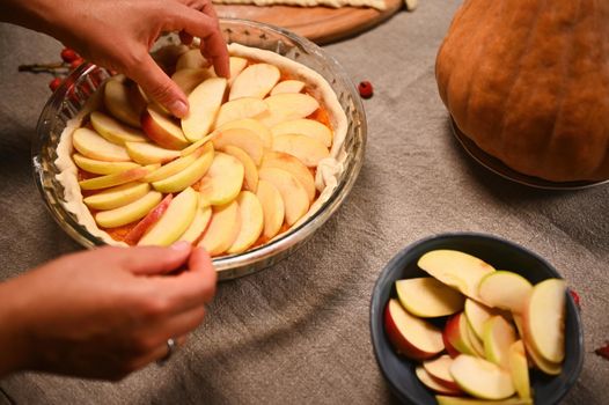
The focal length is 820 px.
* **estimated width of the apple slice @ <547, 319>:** 2.9 cm
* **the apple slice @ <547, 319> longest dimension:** 5.5 cm
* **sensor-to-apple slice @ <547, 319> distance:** 56.5 cm
